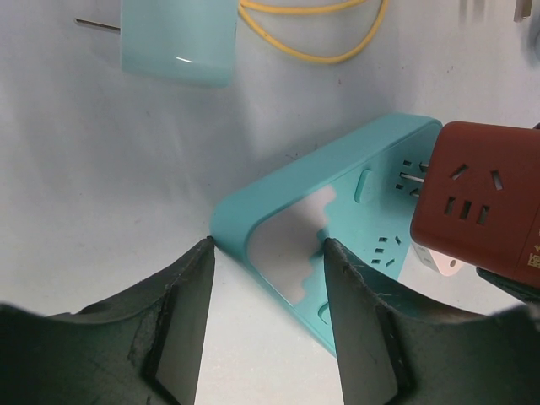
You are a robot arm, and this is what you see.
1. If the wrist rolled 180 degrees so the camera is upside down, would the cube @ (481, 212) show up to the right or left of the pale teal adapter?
left
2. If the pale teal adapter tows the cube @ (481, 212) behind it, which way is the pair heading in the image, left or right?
left
